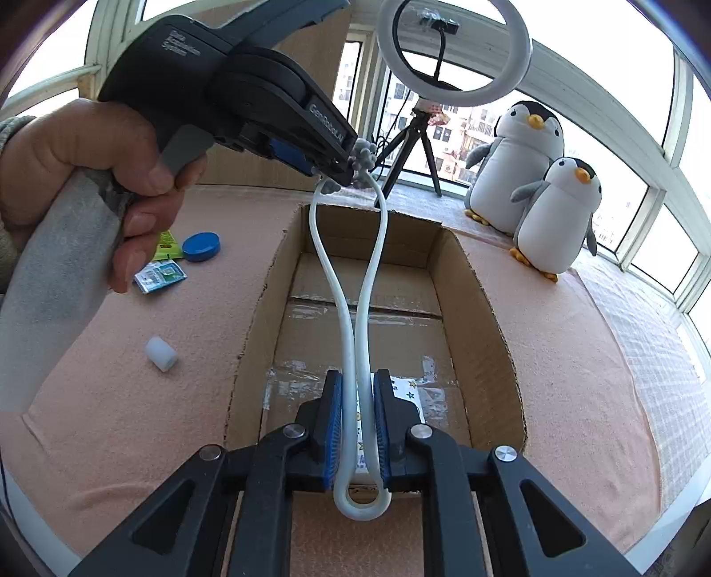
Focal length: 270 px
Input: Which one is deeper in the image, the blue-green sachet or point [322, 418]?
Output: The blue-green sachet.
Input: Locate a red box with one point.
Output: I can't see the red box here.
Input: For this image, determine the depth of the cardboard box at [480, 311]. Report lengths in inches. Roughly is fine.
Output: 8 in.
Input: Does the photo show a small white cap?
Output: Yes.
Input: Find a blue lid and give the pixel.
Output: [202, 247]
